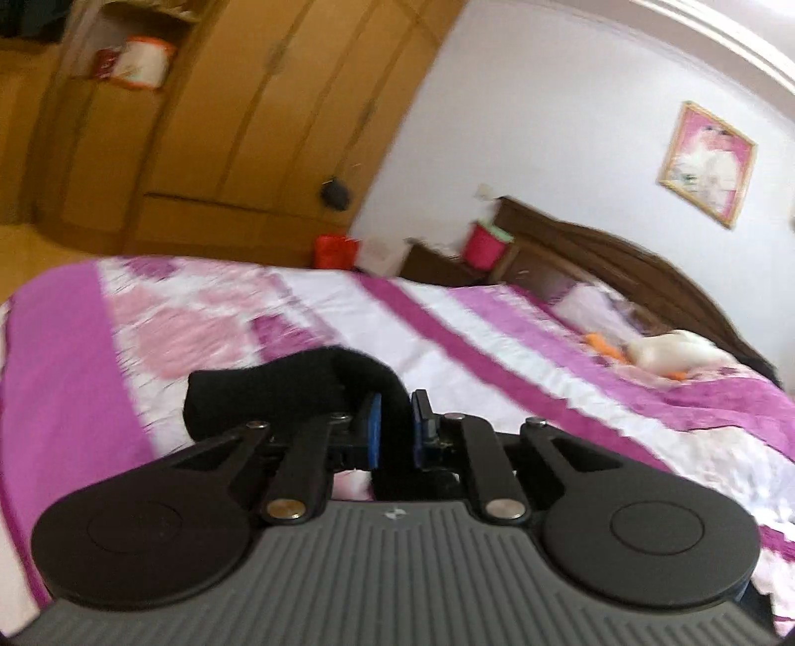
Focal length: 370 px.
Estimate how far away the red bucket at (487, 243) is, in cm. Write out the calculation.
Real span ≈ 20.9 cm
Edges: (468, 239), (500, 255)
Apparent span = √((500 - 468)² + (255 - 239)²) = 36 px
Distance from the camera = focal length × real span / apparent span = 370 × 20.9 / 36 = 214.8 cm
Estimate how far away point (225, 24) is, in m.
1.131
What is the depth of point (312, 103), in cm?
179.7
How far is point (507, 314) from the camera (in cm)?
131.6
